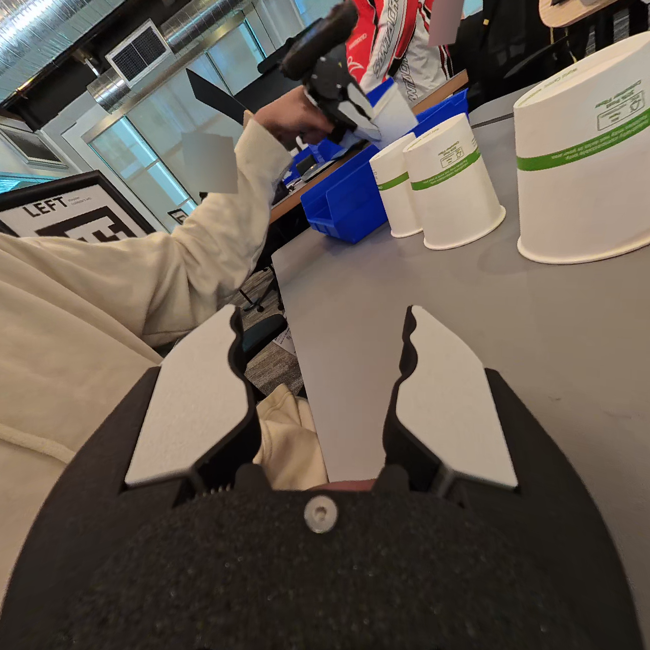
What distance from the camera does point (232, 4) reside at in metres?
3.33

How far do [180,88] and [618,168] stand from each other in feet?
18.61

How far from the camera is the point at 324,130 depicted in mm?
449

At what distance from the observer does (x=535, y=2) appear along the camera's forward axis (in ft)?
3.90

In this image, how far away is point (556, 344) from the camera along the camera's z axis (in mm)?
163

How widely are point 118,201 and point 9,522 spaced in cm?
66.2

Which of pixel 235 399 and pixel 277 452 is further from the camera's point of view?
pixel 277 452

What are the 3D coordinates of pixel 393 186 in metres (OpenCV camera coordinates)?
(0.092, -0.185, 0.362)

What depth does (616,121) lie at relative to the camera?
0.499ft

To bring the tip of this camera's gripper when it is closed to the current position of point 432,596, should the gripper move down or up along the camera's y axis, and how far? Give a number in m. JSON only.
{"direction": "down", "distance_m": 0.050}

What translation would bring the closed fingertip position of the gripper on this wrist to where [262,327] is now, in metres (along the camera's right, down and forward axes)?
(-0.122, 0.014, 0.389)

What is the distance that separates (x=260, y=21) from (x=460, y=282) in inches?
221.18

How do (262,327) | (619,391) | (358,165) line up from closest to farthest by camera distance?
(619,391) < (262,327) < (358,165)

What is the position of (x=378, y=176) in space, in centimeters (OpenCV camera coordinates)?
(7.3, -20.0, 36.9)

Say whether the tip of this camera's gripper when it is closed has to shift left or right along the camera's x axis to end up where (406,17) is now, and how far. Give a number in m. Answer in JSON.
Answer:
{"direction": "right", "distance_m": 0.289}

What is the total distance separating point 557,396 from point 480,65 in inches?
84.40

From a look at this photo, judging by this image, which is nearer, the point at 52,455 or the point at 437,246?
the point at 52,455

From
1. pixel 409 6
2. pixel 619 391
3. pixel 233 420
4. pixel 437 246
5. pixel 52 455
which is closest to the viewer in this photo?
pixel 233 420

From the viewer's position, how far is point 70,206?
0.54 m

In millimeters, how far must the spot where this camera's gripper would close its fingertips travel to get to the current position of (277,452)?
191

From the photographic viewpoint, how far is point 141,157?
13.983 ft

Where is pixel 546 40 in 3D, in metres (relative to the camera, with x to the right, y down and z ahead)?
(0.972, -1.246, 1.194)

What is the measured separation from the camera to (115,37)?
3.27 m

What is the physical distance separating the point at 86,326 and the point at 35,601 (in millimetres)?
354

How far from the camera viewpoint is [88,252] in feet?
1.18

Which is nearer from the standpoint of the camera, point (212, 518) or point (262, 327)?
point (212, 518)

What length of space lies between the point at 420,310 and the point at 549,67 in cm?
177.6
